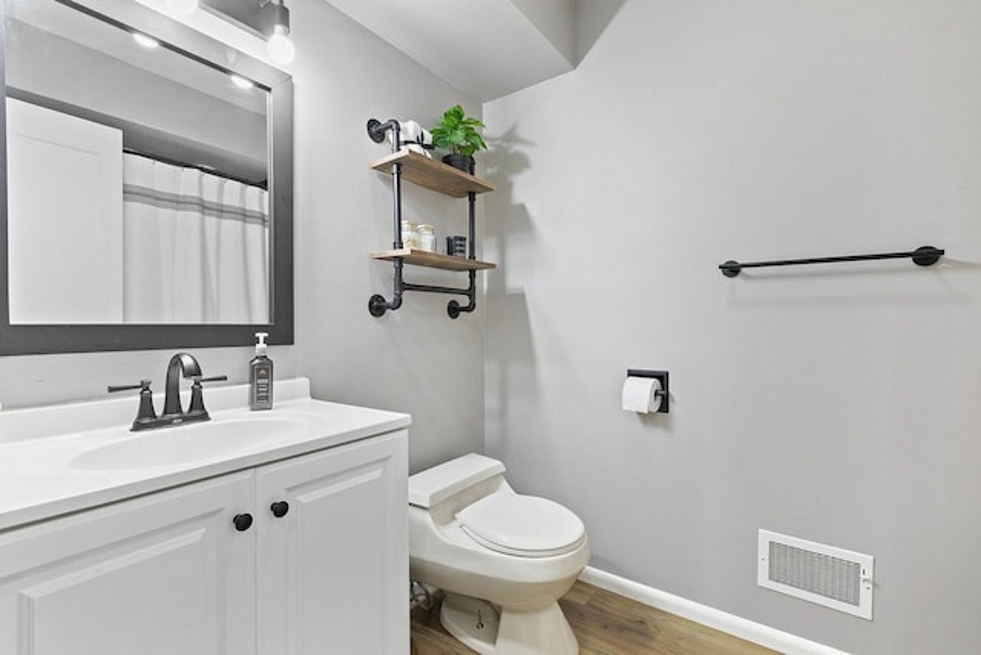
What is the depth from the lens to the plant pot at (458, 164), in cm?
179.1
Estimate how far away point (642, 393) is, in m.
1.660
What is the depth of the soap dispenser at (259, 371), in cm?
124.1
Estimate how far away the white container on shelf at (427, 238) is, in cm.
169.7
